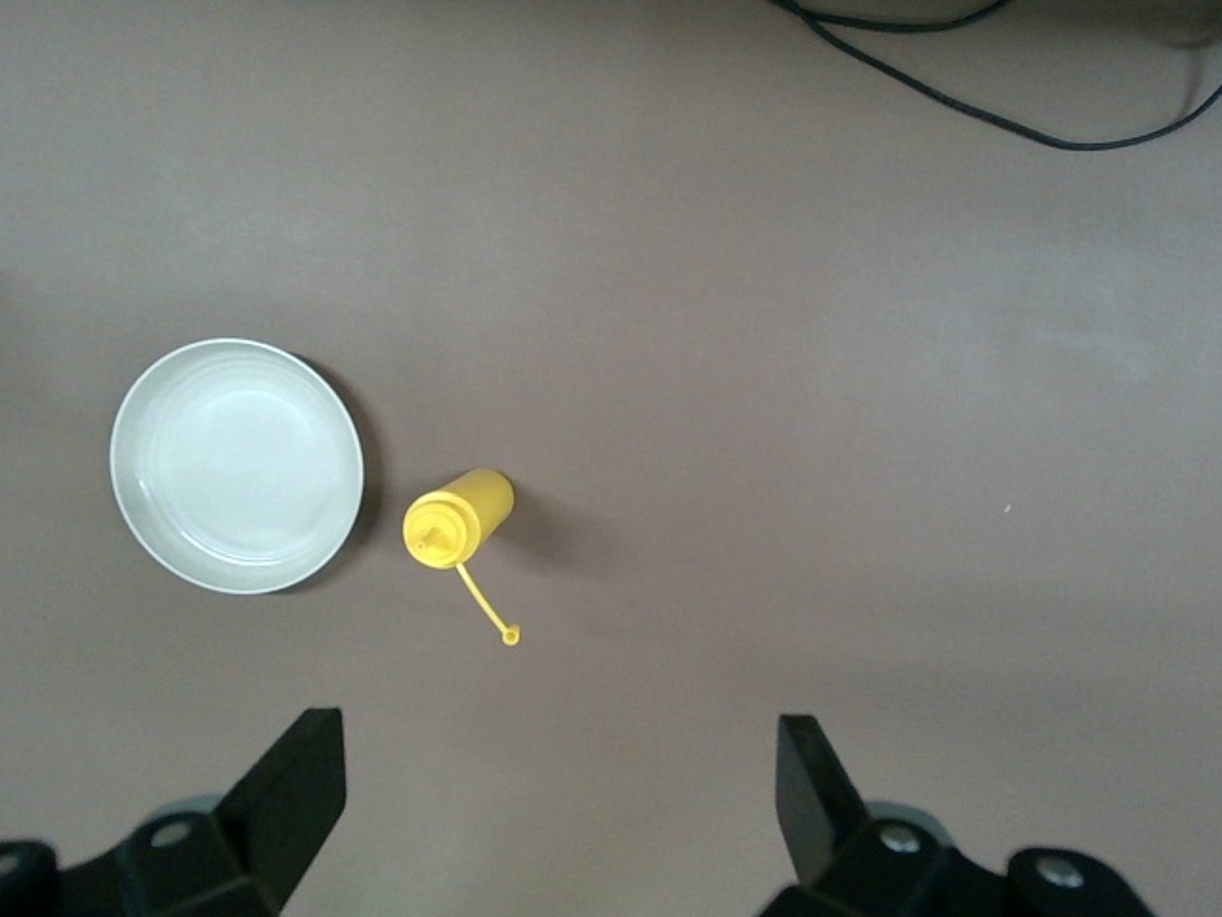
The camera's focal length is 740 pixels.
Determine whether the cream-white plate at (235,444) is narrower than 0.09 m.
No
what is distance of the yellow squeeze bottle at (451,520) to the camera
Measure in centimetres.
43.7 cm
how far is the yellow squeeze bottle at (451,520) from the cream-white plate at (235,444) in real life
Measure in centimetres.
25.3 cm
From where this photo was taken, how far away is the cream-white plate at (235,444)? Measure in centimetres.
58.0 cm
